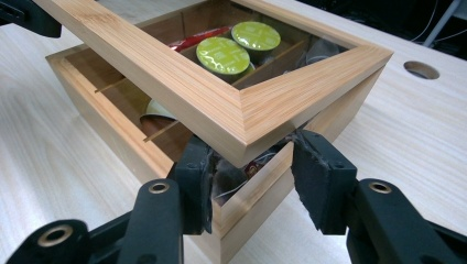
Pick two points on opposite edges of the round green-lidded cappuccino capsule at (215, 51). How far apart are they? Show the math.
Real size ≈ 5.2 cm
Endpoints: (201, 42), (243, 70)
Size in the image = √((243 − 201)² + (70 − 42)²) = 50 px
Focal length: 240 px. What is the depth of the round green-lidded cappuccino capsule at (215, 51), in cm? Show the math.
Distance = focal length × real size ÷ size in the image = 240 × 5.2 ÷ 50 = 25.0 cm
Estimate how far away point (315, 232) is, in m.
0.20
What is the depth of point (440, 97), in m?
0.32
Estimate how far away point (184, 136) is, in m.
0.18
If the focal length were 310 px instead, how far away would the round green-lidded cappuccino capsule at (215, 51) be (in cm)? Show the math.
Distance = focal length × real size ÷ size in the image = 310 × 5.2 ÷ 50 = 32.2 cm
